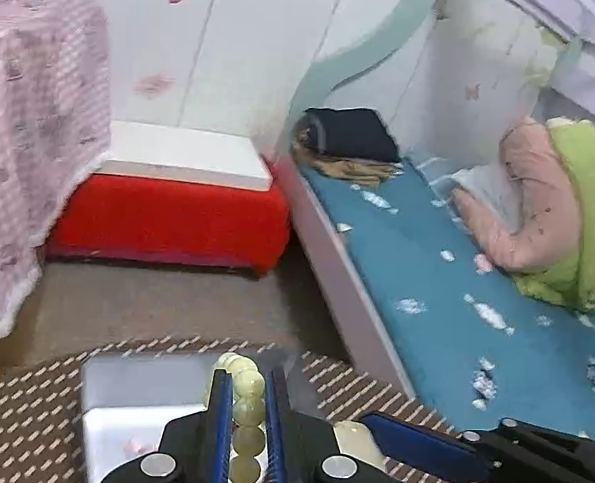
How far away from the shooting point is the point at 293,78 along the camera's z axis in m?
1.49

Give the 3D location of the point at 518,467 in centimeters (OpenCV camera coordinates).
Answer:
(9.4, 9.0, 14.6)

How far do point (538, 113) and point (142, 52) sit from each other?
5.702 feet

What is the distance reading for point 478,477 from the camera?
14.8cm

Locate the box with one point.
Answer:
(137, 400)

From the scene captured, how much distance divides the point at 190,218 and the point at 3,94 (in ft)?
2.55

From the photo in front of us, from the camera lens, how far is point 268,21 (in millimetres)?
1331

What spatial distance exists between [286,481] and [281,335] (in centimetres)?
133.7

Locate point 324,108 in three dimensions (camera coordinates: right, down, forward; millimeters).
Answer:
(101, -473, 1509)

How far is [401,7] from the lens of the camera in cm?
138.5

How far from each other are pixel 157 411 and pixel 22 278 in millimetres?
651

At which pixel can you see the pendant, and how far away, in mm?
(356, 439), 164 mm

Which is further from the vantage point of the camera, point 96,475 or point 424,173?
point 424,173

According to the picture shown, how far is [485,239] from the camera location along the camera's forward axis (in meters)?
1.40

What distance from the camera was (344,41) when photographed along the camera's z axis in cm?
143.9

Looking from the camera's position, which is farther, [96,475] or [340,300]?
[340,300]

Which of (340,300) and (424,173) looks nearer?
(340,300)

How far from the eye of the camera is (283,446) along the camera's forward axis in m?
0.08

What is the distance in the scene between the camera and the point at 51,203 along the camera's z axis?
0.88m
